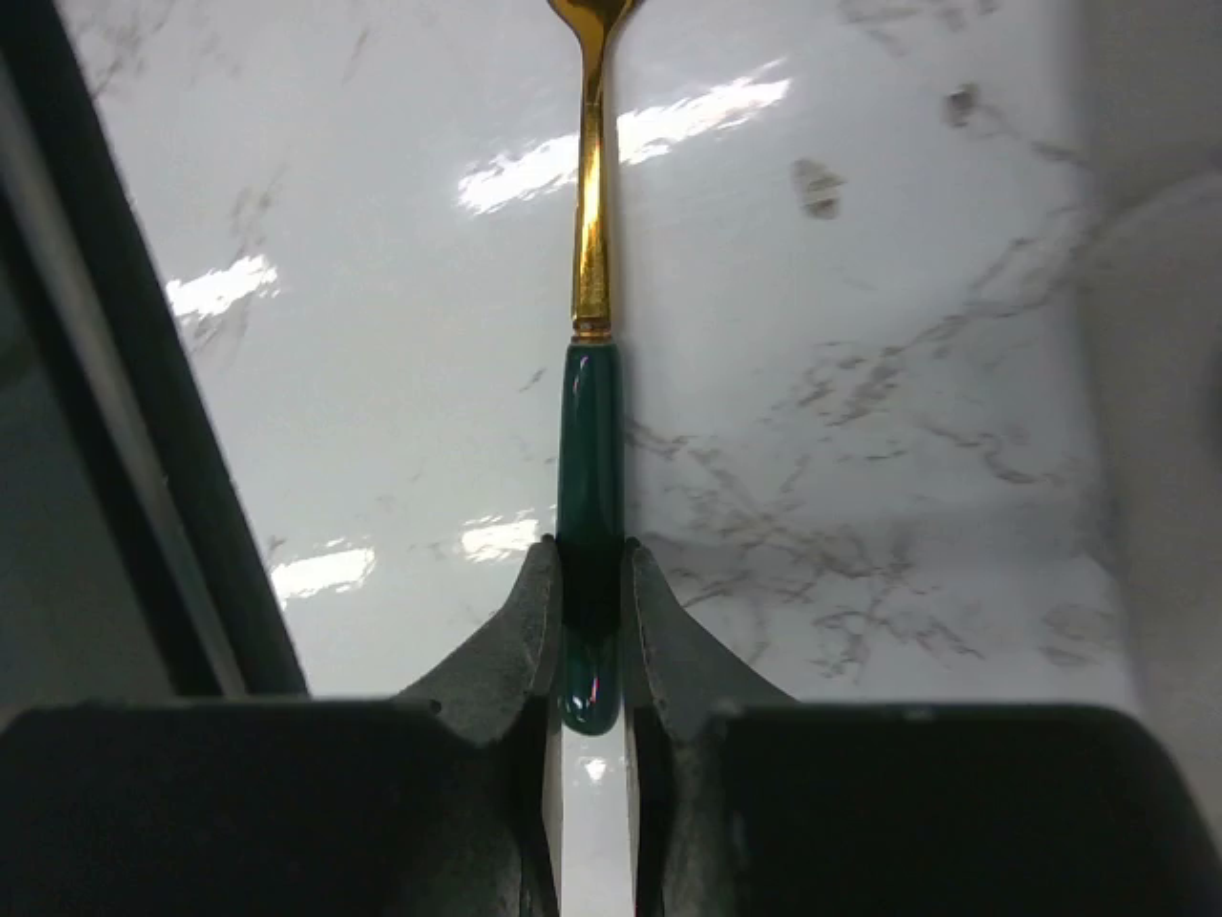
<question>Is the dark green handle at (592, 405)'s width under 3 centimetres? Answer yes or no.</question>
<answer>Yes</answer>
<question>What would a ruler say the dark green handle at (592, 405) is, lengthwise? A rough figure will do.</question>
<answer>Maybe 8 centimetres.</answer>
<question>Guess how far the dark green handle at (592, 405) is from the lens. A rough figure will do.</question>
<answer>The dark green handle at (592, 405) sits about 14 centimetres away.</answer>
